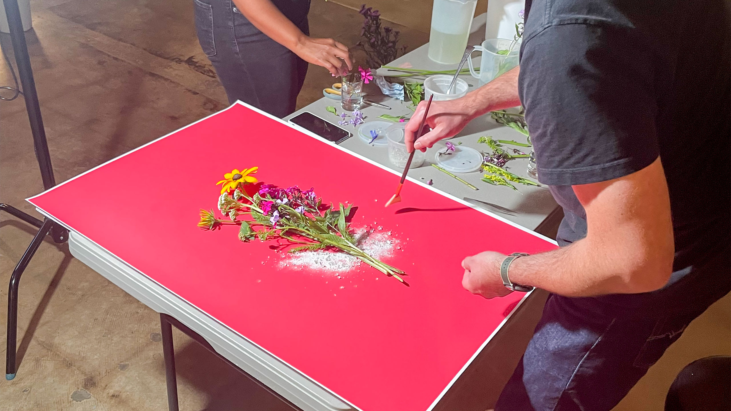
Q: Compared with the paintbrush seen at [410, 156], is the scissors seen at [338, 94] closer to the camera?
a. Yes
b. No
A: b. No
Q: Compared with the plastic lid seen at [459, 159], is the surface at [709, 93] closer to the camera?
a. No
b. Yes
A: b. Yes
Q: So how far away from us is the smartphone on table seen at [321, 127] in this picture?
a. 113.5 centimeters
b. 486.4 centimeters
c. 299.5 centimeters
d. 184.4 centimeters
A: d. 184.4 centimeters
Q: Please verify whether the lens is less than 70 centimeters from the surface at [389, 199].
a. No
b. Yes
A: a. No
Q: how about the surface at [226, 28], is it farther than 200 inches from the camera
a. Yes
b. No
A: b. No
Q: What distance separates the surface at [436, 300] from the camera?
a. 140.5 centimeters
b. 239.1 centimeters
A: a. 140.5 centimeters
